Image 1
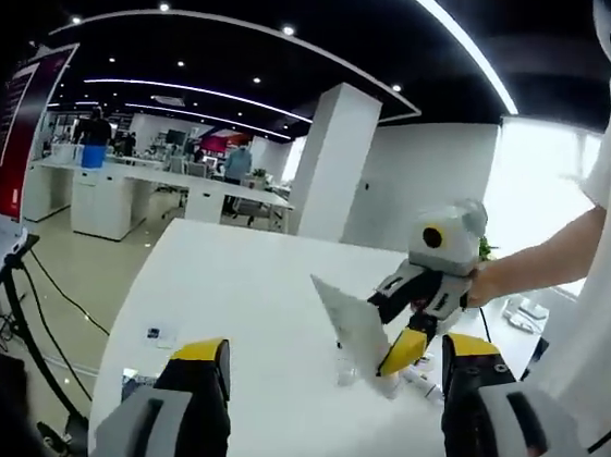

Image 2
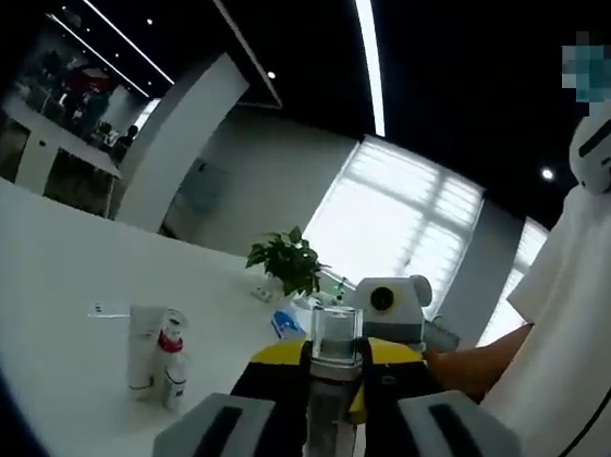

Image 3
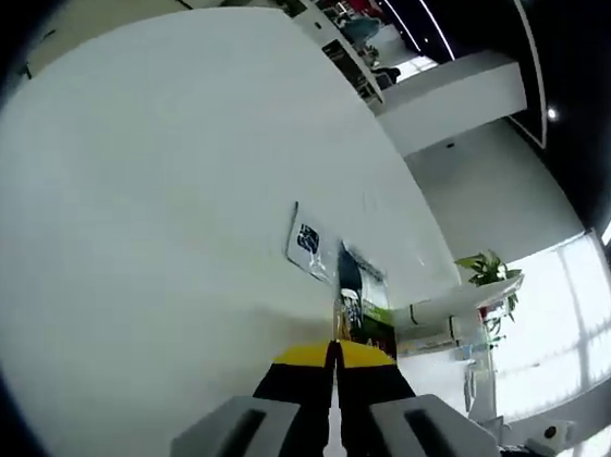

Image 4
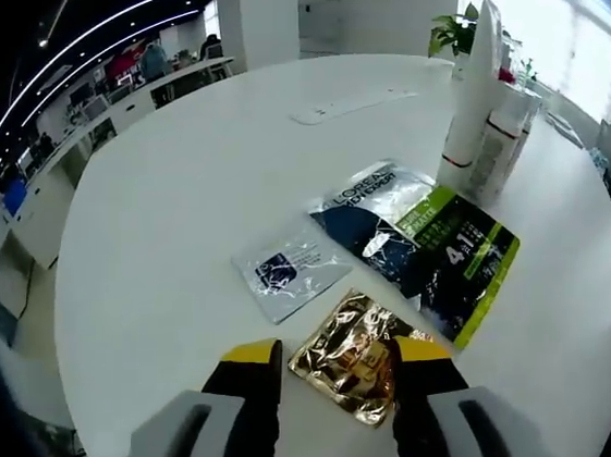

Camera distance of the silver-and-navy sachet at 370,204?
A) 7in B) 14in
A) 7in
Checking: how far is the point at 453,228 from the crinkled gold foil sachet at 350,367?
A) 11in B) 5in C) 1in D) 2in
B) 5in
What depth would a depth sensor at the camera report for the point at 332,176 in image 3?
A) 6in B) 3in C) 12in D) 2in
C) 12in
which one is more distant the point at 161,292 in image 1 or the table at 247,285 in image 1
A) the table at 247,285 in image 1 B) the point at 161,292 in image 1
A) the table at 247,285 in image 1
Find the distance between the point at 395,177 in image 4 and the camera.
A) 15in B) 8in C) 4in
B) 8in
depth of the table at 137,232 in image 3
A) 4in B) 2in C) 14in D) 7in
A) 4in
